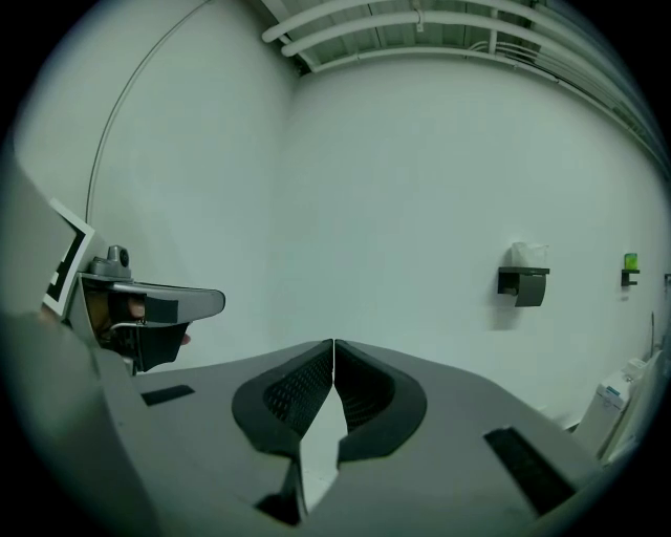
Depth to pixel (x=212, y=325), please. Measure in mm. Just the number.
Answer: 494
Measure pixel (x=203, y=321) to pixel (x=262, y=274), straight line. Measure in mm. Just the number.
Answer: 353
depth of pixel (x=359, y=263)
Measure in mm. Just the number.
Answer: 624
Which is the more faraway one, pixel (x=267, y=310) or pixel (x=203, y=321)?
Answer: pixel (x=267, y=310)
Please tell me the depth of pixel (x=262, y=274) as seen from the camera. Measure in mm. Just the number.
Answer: 757
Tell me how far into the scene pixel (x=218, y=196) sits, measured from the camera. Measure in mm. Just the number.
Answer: 510
